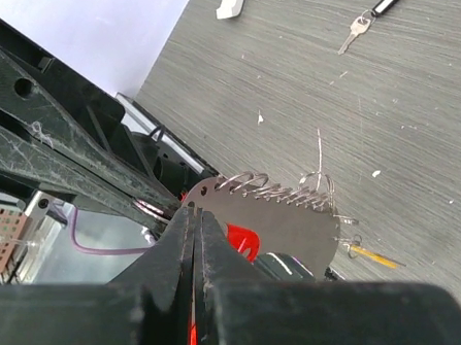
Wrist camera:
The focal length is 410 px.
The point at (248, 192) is 293 millimeters above the table.
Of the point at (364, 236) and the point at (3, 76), the point at (3, 76) is higher.
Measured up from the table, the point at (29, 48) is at 374 millimeters.
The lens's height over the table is 436 millimeters.
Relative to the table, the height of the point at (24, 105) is 380 millimeters.
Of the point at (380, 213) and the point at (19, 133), the point at (19, 133) is higher.
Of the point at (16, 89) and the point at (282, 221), the point at (16, 89) is higher.
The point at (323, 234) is 237 millimeters above the table.
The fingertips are 331 millimeters off the table.
